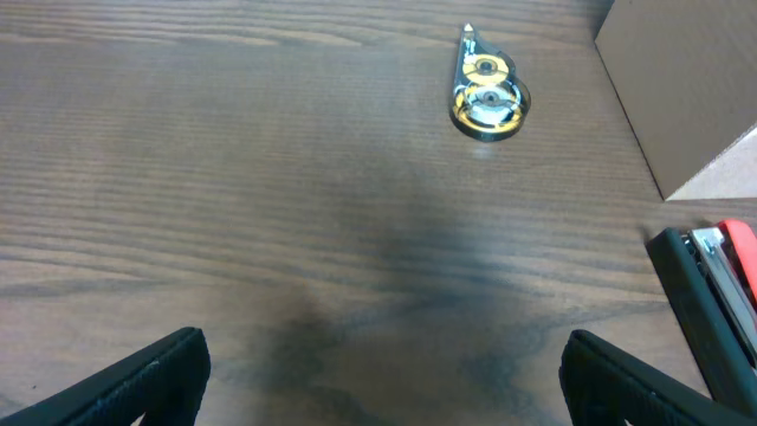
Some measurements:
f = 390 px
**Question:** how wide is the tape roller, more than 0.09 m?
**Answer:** no

